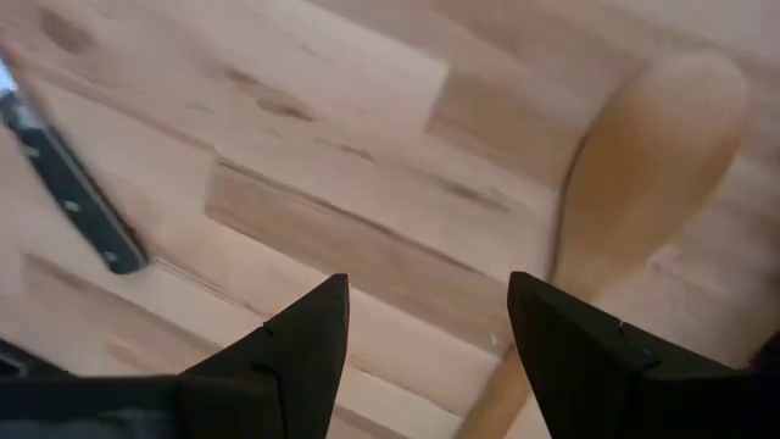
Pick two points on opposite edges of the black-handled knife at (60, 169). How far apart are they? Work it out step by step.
Physical size ≈ 2.5 cm
Edges: (43, 182), (77, 157)
Apparent size = √((77 - 43)² + (182 - 157)²) = 42 px
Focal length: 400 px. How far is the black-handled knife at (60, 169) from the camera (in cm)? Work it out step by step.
Depth = focal length · physical size / apparent size = 400 · 2.5 / 42 = 23.8 cm
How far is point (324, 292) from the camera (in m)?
0.092
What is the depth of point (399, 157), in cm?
20.5
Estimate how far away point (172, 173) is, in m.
0.236
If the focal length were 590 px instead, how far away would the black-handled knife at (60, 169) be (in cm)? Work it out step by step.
Depth = focal length · physical size / apparent size = 590 · 2.5 / 42 = 35.1 cm
